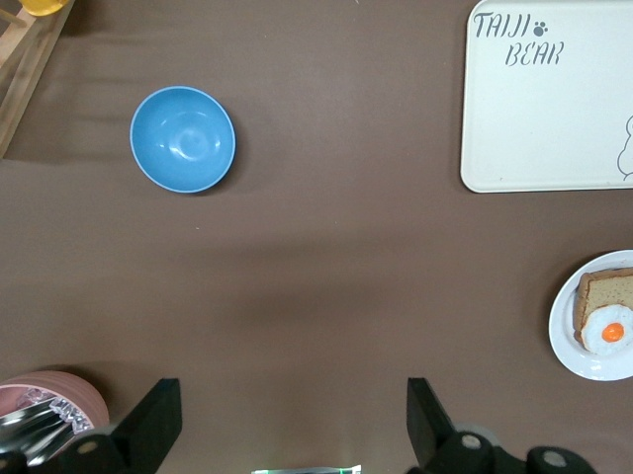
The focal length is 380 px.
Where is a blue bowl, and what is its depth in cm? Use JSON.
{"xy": [183, 138], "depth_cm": 52.7}
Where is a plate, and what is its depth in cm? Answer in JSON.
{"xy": [568, 341], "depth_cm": 61.6}
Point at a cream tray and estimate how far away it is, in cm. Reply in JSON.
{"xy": [534, 129], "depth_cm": 55.6}
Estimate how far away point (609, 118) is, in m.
0.557
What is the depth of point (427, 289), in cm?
60.4
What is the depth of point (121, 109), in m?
0.525
